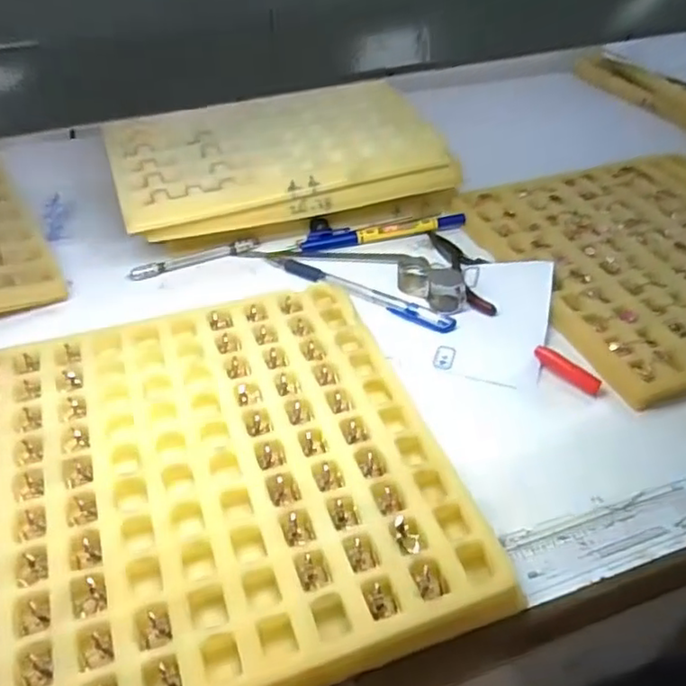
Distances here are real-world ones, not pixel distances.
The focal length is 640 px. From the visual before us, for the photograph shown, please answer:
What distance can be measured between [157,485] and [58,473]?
0.06 m

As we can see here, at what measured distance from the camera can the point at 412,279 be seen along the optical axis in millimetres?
485

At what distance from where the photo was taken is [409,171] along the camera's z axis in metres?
0.50

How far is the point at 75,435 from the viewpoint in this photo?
36.5 cm

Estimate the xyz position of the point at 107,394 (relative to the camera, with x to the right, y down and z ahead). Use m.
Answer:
(-0.144, 0.032, 0.390)

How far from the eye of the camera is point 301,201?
0.49m

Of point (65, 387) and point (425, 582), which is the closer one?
point (425, 582)

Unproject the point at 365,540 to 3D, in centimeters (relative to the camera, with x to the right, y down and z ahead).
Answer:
(1.2, 9.9, 32.2)

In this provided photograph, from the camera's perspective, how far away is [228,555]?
31.4 centimetres

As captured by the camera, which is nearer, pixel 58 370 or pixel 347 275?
pixel 58 370

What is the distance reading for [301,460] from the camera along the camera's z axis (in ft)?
1.17

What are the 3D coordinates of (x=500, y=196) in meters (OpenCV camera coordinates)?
(0.140, -0.130, 0.570)

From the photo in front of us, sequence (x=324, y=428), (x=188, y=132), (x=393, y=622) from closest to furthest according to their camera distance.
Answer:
(x=393, y=622) < (x=324, y=428) < (x=188, y=132)

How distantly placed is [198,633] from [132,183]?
1.064ft

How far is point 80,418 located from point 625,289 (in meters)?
0.38

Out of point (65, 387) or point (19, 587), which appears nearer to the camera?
point (19, 587)

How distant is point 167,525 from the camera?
326mm

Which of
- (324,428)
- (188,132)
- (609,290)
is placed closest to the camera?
(324,428)

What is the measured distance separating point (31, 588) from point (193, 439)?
0.353ft

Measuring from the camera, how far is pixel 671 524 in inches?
13.55

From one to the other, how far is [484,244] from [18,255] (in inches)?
14.25

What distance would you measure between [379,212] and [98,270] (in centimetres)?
23.9

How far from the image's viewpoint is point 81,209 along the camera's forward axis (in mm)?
576
